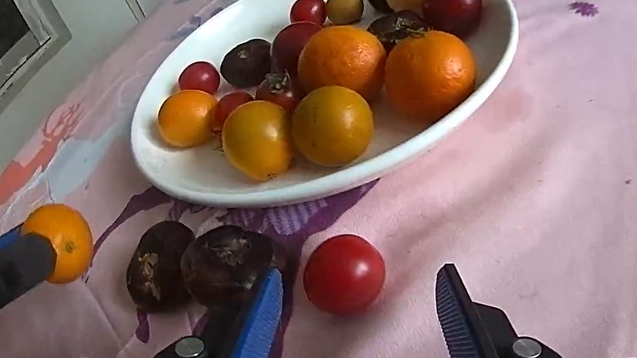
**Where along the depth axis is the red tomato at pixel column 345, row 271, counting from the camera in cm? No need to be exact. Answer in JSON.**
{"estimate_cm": 13}

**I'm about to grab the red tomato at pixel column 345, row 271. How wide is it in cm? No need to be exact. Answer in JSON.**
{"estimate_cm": 3}

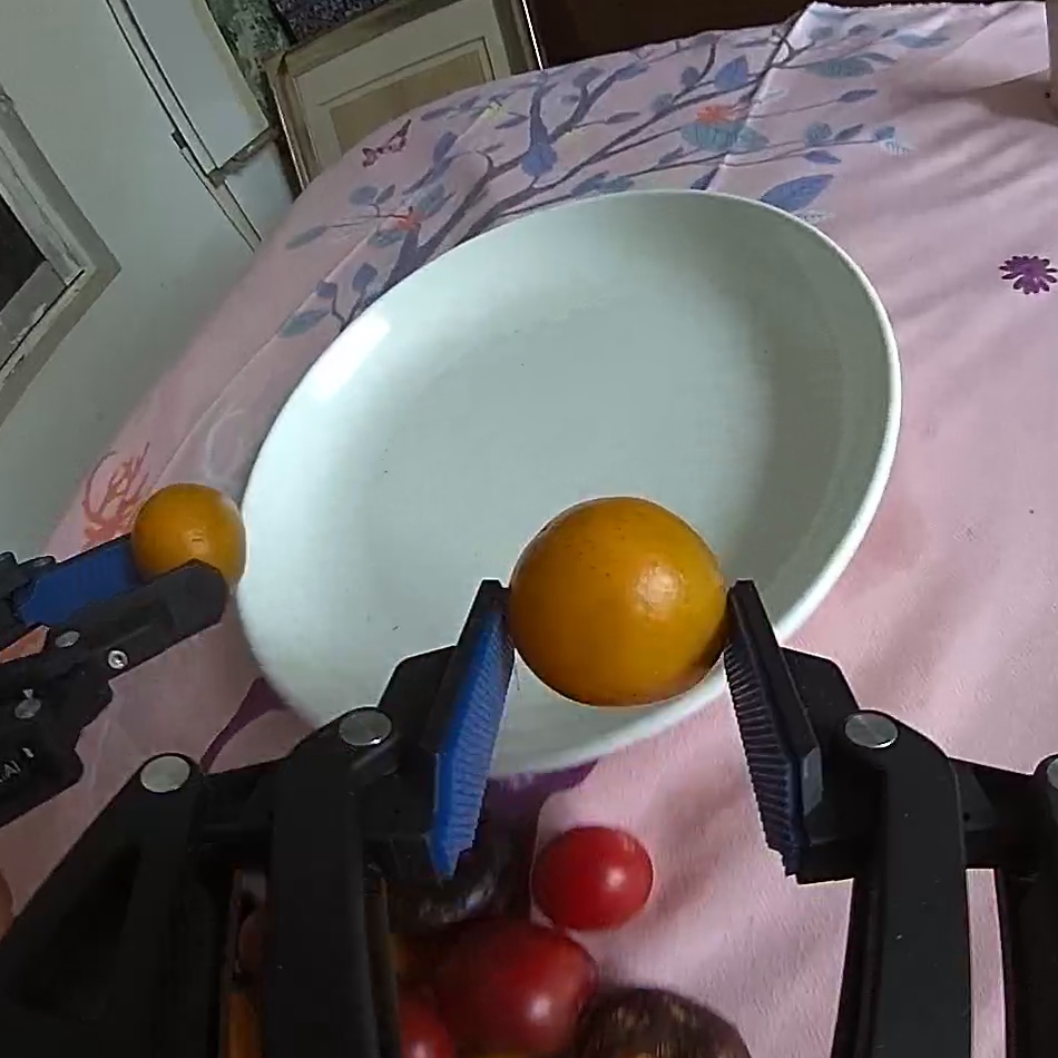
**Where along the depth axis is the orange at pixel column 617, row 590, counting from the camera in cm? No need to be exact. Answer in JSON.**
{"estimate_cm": 11}

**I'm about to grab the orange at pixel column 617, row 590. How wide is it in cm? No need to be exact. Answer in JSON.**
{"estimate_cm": 4}

